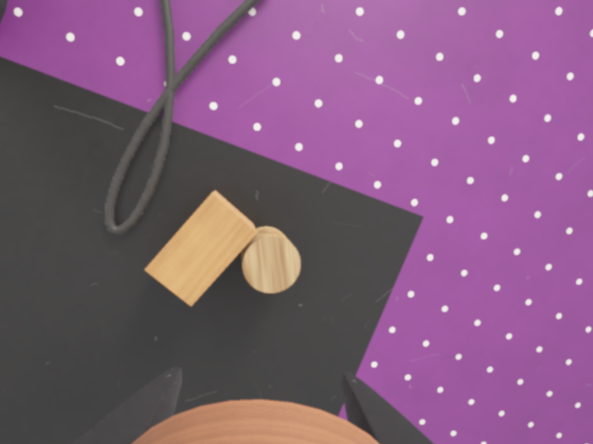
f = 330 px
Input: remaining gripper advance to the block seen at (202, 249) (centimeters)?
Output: 7.3 centimeters from the fingertips.
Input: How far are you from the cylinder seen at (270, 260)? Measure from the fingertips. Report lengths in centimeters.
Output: Around 7.9 centimeters, I'd say.
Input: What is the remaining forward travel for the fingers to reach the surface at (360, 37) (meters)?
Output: 0.146 meters forward.
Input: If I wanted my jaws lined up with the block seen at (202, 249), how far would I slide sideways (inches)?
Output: I'd say 1.5 inches to the left.
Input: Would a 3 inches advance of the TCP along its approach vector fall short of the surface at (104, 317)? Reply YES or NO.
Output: YES.
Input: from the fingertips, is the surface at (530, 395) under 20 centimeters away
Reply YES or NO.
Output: NO.
